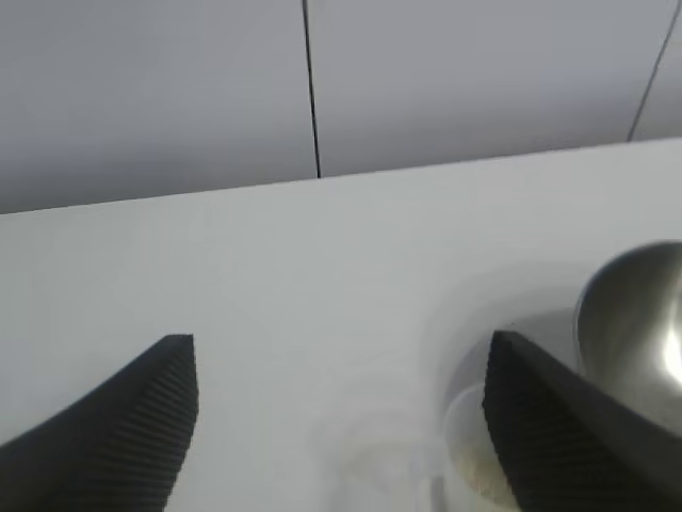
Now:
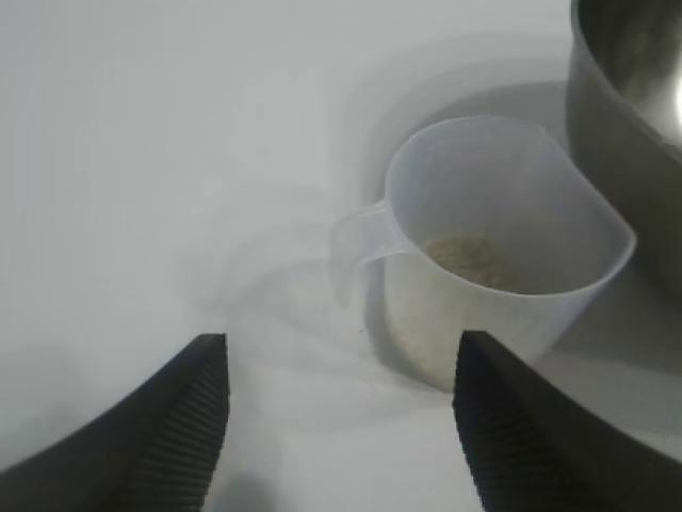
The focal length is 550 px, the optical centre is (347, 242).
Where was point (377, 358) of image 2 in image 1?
out of view
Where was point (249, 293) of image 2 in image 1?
[360, 464]
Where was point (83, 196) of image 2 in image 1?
[259, 375]
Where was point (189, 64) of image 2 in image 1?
[331, 275]
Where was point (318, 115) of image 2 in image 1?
[417, 325]
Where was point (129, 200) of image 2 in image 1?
[287, 381]
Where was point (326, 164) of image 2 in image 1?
[420, 367]
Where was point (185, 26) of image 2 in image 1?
[331, 243]
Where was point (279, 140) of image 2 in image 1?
[389, 343]
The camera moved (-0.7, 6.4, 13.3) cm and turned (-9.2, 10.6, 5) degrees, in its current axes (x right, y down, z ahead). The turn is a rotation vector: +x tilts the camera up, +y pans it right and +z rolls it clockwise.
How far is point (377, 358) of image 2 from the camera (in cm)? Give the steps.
Same point in image 1: out of view, so can't triangulate
Depth ≈ 21.4 cm
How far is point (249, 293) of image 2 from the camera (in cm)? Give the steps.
Same point in image 1: (360, 464)
Lens distortion: small
With the camera's turn undone = (360, 464) rotated by (9.2, -10.6, -5) degrees = (274, 371)
Shift in y = 371 - 293 = 78 px
Pixels from centre = 371 - 242 = 129 px
Depth = (focal length * move down - pixels from centre * move ahead) / shift = (550 * 6.4 - 129 * 13.3) / 78 = (3520 - 1715.7) / 78 = 1804.3 / 78 = 23.1 cm
